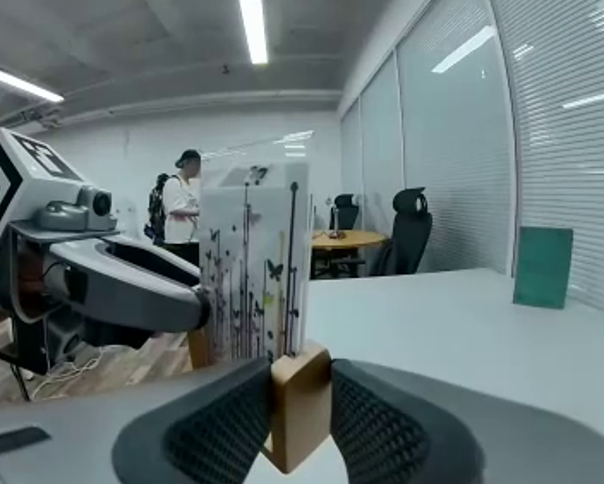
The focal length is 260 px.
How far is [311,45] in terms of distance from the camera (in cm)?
351.1

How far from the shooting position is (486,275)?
1.03m

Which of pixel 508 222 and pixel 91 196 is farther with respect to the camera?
pixel 508 222

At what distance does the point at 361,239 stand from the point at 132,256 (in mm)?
2305

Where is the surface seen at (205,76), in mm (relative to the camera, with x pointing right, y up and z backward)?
(-1554, 2633, -3557)

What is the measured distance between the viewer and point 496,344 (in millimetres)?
524

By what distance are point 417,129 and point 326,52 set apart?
2.64m

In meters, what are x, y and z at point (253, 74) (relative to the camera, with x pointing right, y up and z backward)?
(-0.779, 2.638, -3.614)

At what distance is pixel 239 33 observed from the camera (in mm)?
3151

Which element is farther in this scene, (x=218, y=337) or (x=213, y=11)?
(x=213, y=11)

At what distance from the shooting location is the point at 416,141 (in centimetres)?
186.7

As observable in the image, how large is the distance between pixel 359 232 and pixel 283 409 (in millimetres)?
2839

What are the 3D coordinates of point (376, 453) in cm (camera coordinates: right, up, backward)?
(2.6, -7.6, -7.6)

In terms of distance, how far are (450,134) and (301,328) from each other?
5.741 feet

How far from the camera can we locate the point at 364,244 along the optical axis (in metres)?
2.21

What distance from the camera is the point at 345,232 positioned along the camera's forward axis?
2.91m

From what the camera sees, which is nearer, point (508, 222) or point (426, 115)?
point (508, 222)

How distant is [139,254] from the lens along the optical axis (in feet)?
0.63

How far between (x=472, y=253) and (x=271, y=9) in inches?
145.30

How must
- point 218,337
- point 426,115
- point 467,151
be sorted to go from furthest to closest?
point 426,115
point 467,151
point 218,337

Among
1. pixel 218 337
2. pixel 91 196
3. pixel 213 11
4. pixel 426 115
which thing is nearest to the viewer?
pixel 218 337

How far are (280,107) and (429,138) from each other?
329.0 cm

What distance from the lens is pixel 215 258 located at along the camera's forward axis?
0.429 feet
